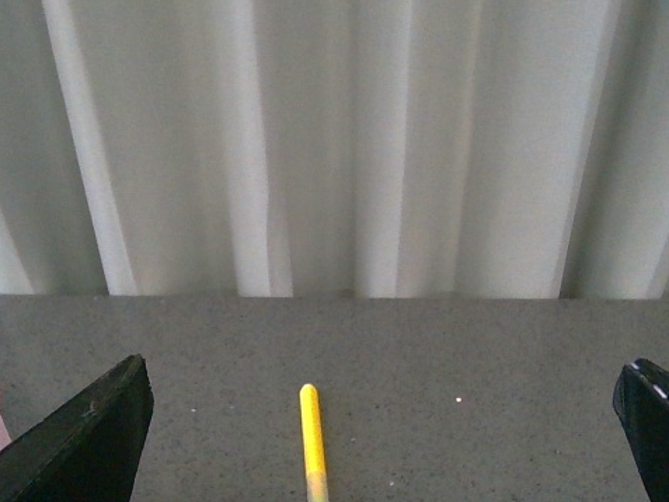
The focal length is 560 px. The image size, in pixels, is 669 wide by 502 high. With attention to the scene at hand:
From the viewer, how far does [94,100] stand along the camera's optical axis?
0.531 m

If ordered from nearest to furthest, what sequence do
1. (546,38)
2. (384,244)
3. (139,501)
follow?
1. (139,501)
2. (546,38)
3. (384,244)

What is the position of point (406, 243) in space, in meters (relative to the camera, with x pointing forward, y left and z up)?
(0.615, -0.078, 0.009)

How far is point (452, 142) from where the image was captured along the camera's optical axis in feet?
1.957

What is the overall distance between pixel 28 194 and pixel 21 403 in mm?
240

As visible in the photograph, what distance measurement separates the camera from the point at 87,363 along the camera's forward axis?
0.551m

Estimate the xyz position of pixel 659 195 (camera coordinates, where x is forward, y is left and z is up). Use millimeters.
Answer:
(586, -342, 58)

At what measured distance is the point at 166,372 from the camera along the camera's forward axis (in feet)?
1.770

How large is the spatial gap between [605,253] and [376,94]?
0.333 m

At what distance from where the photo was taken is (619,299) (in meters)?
0.645

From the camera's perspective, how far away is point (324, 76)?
573 mm

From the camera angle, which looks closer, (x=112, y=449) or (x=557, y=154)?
(x=112, y=449)

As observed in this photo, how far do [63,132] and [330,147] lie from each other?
0.293m

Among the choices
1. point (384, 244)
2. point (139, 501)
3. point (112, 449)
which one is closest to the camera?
point (112, 449)

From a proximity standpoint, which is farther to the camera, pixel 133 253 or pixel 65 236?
pixel 65 236

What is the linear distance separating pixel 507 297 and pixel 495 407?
0.669 ft

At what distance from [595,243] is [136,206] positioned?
1.726 feet

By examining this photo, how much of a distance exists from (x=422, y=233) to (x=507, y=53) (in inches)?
8.06

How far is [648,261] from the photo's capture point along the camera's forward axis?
2.046 ft

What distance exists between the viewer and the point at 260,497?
417mm

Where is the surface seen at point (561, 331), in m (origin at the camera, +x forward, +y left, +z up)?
(0.596, -0.242, -0.086)

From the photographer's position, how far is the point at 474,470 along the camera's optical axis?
17.19 inches

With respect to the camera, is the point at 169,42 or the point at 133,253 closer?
the point at 169,42
